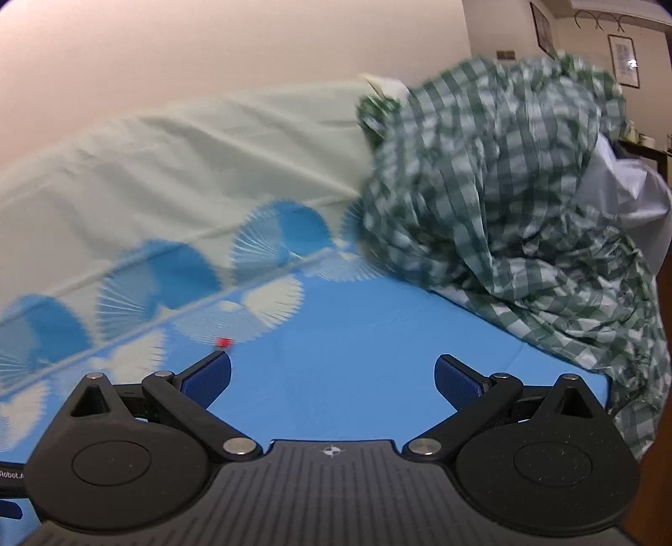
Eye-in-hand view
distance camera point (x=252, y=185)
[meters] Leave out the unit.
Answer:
0.639
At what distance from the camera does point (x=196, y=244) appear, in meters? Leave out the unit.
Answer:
0.585
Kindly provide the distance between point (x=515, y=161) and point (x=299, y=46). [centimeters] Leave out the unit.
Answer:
66.6
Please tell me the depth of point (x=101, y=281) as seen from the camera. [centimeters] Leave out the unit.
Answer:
49.0
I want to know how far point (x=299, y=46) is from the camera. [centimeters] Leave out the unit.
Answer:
71.4
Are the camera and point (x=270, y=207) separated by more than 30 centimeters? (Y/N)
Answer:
Y
